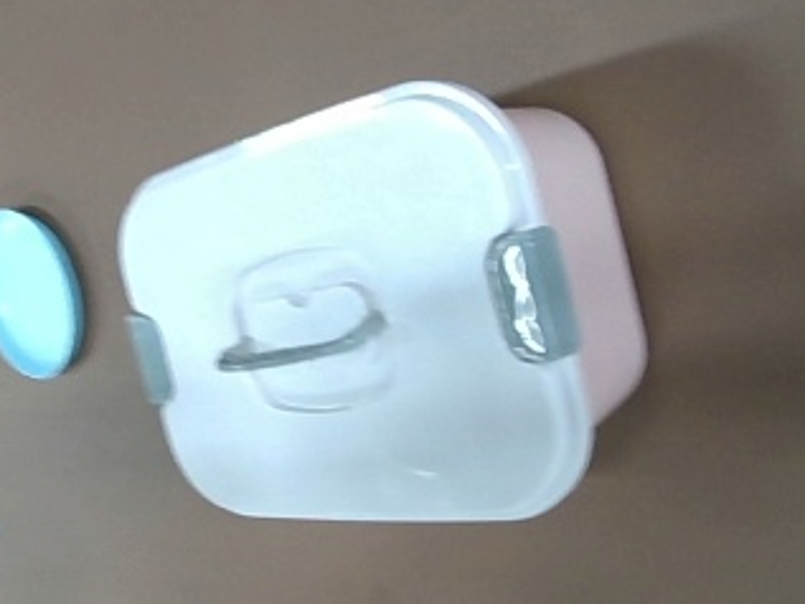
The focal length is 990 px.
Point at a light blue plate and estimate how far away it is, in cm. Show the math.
Pixel: (26, 285)
Edge pixels: (6, 208), (48, 378)
Span in pixels = √((48 − 6)² + (378 − 208)²) = 175 px
Actual span ≈ 18.6 cm
Distance from the camera = focal length × actual span ÷ span in pixels = 990 × 18.6 ÷ 175 = 105.2 cm
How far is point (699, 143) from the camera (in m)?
0.564
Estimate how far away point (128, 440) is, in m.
1.012
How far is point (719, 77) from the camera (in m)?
0.548
